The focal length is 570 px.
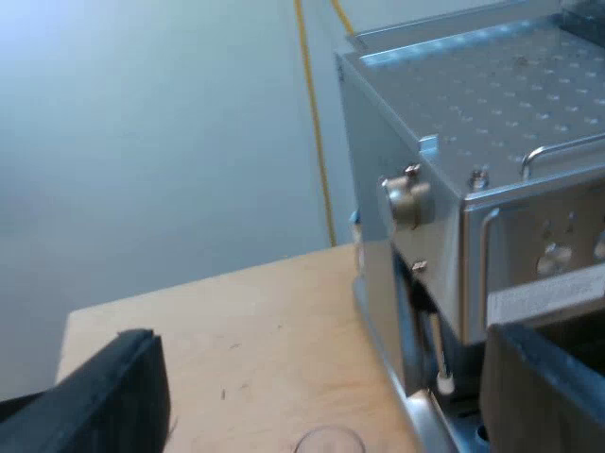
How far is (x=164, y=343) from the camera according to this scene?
0.68 meters

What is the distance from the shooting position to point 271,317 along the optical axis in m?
0.69

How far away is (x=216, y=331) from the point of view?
683 millimetres

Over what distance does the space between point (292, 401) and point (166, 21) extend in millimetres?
744

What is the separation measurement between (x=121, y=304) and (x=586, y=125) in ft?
2.04

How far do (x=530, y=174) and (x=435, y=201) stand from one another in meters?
0.05

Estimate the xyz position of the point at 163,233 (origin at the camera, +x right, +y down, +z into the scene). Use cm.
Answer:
(-32.2, -1.6, 126.0)

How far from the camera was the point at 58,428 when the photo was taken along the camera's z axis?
3.13 inches

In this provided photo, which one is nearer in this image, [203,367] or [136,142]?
[203,367]

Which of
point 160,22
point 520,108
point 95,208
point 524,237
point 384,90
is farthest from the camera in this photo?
point 95,208

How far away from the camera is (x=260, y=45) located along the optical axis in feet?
3.56

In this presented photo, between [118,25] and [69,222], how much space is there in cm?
41.8

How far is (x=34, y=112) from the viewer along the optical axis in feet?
3.44

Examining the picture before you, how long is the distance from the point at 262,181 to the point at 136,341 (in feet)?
3.75

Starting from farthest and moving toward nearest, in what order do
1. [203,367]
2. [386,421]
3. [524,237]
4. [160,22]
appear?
[160,22] → [203,367] → [386,421] → [524,237]

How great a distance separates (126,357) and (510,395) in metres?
0.07

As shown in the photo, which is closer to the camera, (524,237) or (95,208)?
(524,237)

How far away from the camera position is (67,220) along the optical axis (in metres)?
1.19

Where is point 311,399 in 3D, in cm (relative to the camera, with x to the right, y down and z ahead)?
(0.1, 16.2, 58.4)

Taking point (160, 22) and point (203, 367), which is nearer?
point (203, 367)

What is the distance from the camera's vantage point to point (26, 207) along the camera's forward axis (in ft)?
3.77

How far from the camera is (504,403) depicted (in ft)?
0.36

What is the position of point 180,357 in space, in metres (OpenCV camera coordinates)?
(-0.149, 0.134, 0.660)
